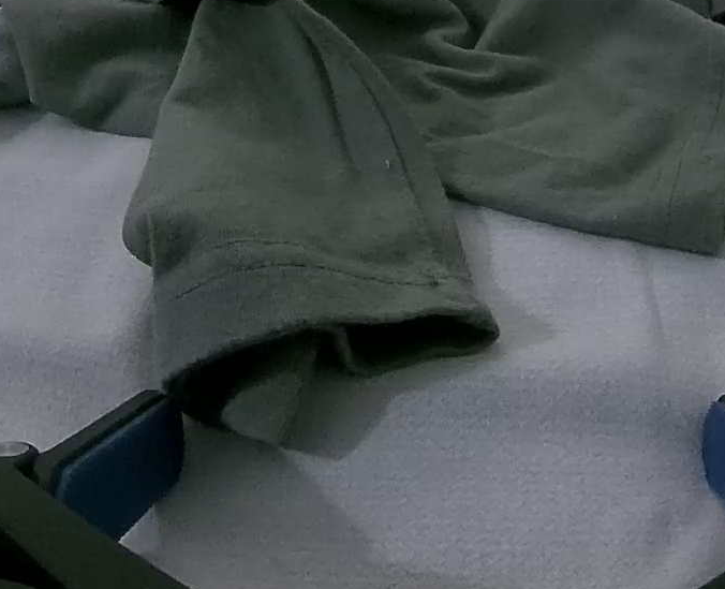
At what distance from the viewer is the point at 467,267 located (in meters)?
0.17

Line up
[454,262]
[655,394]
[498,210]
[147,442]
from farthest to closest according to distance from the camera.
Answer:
[498,210] > [454,262] > [655,394] > [147,442]

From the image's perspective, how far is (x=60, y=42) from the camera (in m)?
0.23

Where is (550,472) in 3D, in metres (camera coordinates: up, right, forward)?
(-0.032, 0.033, 0.139)

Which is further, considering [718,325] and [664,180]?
[664,180]

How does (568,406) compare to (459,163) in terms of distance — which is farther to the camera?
(459,163)

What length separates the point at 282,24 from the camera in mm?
217

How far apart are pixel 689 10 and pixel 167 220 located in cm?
17.1

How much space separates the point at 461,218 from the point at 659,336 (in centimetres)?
5.6

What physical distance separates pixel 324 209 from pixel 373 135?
0.133 feet

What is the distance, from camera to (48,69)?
0.23 m

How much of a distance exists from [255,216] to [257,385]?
1.34 inches

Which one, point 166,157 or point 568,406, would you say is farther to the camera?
point 166,157

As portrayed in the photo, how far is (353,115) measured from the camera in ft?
0.67

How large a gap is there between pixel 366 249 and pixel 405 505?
0.174 ft

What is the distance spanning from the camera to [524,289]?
0.556ft

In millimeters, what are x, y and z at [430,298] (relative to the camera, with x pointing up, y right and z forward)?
(-1, 13, 151)

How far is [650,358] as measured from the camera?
15.3 centimetres

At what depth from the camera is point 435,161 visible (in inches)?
7.89

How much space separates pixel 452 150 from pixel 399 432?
8.6 cm

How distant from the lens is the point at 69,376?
161 mm

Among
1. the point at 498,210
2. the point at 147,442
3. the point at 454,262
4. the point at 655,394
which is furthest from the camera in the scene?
the point at 498,210

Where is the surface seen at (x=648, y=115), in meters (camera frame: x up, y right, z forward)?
(0.049, 0.079, 0.208)
